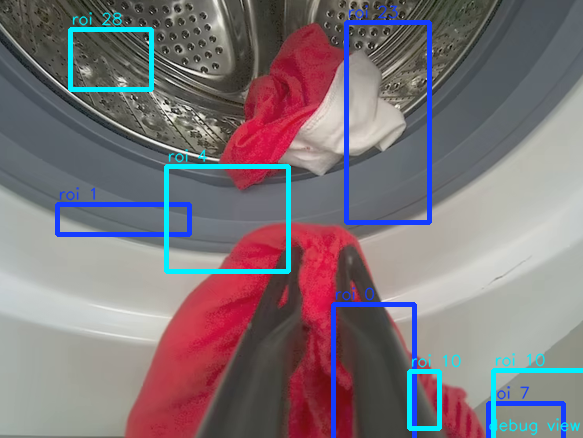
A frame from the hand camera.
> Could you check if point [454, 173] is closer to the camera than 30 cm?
Yes.
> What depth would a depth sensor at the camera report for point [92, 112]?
25.9 cm.
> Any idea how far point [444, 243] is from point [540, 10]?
14.0 cm.
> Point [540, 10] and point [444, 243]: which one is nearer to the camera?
Point [540, 10].
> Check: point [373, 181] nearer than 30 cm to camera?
Yes.
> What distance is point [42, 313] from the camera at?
25.4 cm.
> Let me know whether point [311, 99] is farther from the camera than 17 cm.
Yes.
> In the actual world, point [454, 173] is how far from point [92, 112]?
23.4 cm.
